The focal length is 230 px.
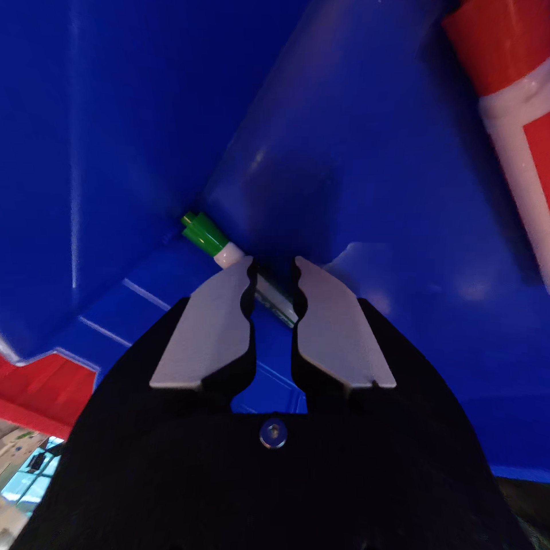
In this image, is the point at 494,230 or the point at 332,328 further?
the point at 494,230

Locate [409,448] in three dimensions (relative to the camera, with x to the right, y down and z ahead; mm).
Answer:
(28, 36, 48)

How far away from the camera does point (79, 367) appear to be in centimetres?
27.5

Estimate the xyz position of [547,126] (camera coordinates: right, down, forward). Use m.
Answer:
(0.077, -0.042, 0.065)

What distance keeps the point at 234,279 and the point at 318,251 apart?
0.186 feet

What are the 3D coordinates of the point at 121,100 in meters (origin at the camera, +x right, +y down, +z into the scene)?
(-0.029, -0.033, 0.043)

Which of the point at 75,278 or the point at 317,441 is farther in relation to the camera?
the point at 75,278

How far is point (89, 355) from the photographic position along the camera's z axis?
0.365 ft

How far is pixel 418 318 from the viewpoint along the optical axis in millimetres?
151

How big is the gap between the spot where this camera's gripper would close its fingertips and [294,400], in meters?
0.10

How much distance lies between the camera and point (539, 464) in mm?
151

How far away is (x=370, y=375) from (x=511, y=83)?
0.09 metres

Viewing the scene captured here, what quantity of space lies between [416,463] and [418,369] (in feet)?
0.09

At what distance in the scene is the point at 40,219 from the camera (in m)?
0.05

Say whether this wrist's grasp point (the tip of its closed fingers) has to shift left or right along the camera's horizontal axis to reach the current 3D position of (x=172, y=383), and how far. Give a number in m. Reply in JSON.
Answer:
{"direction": "left", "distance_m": 0.028}

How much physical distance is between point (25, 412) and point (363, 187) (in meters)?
0.35

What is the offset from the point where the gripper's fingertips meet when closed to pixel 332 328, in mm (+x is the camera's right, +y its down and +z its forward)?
(21, 28, -64)

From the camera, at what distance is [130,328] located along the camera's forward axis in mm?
126

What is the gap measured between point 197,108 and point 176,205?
0.06m

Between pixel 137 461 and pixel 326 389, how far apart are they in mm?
48

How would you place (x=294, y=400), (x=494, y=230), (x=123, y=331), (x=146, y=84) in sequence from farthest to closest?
(x=294, y=400), (x=123, y=331), (x=494, y=230), (x=146, y=84)

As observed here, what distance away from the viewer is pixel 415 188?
0.10m

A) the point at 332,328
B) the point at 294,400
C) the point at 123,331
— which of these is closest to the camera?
the point at 332,328

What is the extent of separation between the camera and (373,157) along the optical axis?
9.6 centimetres

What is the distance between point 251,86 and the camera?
0.08m

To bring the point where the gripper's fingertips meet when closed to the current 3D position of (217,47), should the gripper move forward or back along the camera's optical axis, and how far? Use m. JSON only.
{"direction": "back", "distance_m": 0.090}

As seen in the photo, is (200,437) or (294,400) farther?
(294,400)
